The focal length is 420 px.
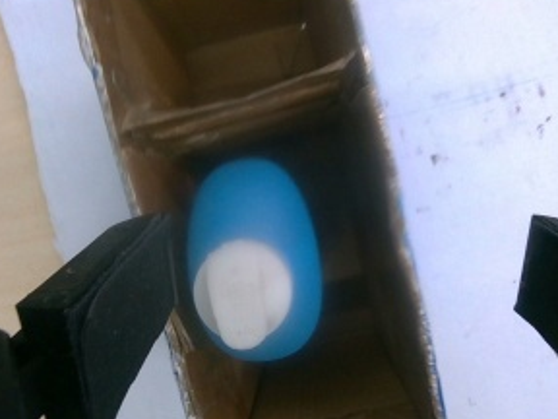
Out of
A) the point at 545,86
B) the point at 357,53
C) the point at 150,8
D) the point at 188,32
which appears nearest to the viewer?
the point at 357,53

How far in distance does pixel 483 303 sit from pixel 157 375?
26.8 centimetres

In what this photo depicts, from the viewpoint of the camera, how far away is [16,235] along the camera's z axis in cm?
36.1

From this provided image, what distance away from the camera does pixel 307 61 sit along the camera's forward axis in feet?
1.066

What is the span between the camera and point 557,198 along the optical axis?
12.73 inches

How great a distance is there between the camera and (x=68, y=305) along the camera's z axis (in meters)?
0.062

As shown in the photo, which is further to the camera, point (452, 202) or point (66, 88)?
point (66, 88)

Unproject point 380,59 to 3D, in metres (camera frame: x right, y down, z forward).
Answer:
(0.081, -0.119, 0.328)

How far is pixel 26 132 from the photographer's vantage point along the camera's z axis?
0.356 meters

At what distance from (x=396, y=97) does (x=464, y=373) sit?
0.226m

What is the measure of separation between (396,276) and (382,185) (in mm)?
42

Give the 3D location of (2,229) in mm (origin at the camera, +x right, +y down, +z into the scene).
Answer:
(-229, 17, 362)

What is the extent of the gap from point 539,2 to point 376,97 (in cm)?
26.6

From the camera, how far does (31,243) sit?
35.9 cm

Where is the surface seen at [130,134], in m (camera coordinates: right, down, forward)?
(-0.061, -0.031, 0.178)

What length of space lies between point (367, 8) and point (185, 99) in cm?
16.2

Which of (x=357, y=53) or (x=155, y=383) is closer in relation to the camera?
(x=357, y=53)

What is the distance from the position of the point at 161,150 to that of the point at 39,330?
6.05 inches

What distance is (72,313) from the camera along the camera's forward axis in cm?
6.2

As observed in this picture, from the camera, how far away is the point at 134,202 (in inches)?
6.63

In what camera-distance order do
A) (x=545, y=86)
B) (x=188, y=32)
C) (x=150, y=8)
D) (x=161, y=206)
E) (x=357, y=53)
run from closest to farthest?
(x=357, y=53) < (x=161, y=206) < (x=150, y=8) < (x=188, y=32) < (x=545, y=86)

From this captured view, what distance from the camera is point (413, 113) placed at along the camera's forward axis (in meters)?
0.327

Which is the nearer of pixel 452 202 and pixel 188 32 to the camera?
pixel 188 32
